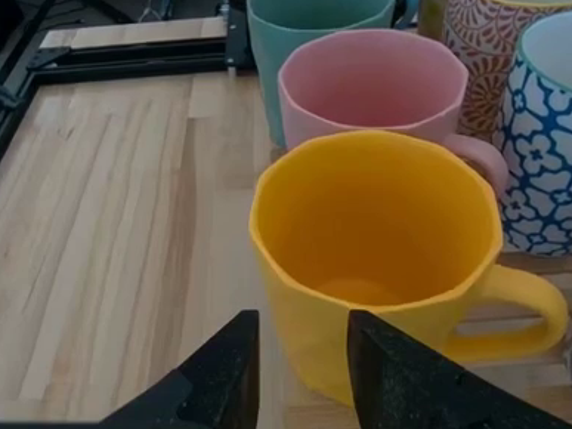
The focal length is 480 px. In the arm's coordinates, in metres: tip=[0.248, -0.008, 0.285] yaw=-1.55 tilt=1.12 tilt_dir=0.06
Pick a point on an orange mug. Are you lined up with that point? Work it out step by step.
Orange mug: at (385, 264)
Going straight down, the gripper lands: below the picture
Error right in the picture ≈ 0.041 m
Error up in the picture ≈ 0.098 m
Picture right, in the arm's axes = (cos(yaw), sin(yaw)) = (cos(-1.55), sin(-1.55)) = (0.021, -1.000)
Picture up, in the arm's axes = (-sin(yaw), cos(yaw)) = (1.000, 0.021)
Move = error right * picture right + error up * picture up = 0.041 * (0.021, -1.000) + 0.098 * (1.000, 0.021) = (0.099, -0.039) m
Target = tip + move = (0.248, -0.008) + (0.099, -0.039) = (0.347, -0.047) m
Distance to move = sqrt(0.099^2 + (-0.039)^2) = 0.106 m
Lined up (within 0.02 m)? 0.106 >= 0.02, so no
